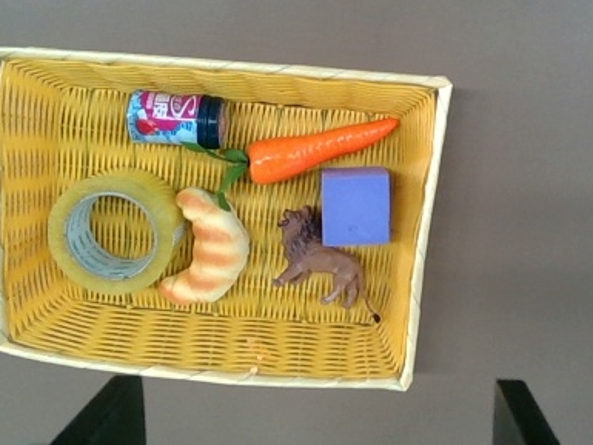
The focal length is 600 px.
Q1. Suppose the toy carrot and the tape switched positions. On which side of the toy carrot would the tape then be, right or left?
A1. right

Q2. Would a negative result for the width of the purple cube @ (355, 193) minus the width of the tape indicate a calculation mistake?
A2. no

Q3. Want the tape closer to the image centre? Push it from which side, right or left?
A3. left

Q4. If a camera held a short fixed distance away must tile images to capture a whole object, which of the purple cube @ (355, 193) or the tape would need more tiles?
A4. the tape

